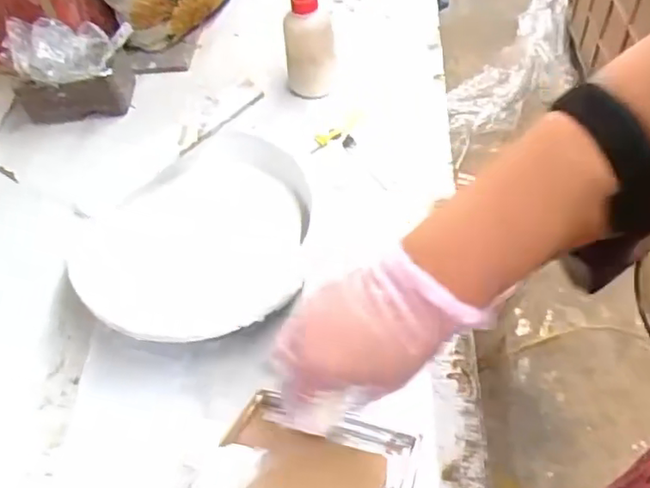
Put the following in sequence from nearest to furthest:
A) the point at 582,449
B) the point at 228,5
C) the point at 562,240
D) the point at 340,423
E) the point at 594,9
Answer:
the point at 562,240 → the point at 340,423 → the point at 228,5 → the point at 582,449 → the point at 594,9

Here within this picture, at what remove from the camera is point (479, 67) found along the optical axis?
184.1 centimetres

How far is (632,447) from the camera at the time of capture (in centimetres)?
111.7

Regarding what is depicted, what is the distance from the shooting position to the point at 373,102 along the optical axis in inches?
27.91

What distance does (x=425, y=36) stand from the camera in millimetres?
772

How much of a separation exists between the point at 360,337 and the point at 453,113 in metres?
1.36

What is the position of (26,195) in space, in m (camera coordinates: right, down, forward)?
(-0.329, -0.053, 0.680)

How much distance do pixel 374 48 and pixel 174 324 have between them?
1.552 feet

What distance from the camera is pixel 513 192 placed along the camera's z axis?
312 millimetres

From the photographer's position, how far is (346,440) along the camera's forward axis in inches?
15.18

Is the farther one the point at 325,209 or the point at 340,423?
the point at 325,209

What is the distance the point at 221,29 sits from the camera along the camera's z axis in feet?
2.77

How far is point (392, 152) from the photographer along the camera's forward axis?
2.184ft

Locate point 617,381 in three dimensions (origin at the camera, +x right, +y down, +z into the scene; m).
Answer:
(0.572, 0.270, 1.207)

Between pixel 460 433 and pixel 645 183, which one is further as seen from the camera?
pixel 460 433

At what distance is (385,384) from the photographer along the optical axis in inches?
13.31

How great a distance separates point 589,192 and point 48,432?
0.47 m

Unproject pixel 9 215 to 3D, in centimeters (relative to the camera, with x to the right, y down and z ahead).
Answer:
(-34.1, -3.1, 66.7)

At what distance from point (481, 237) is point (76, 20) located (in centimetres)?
62.8

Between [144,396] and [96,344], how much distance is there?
0.08 m

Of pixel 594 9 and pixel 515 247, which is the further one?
pixel 594 9

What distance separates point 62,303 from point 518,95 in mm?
1343

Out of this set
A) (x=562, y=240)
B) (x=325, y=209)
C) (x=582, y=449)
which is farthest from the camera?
(x=582, y=449)
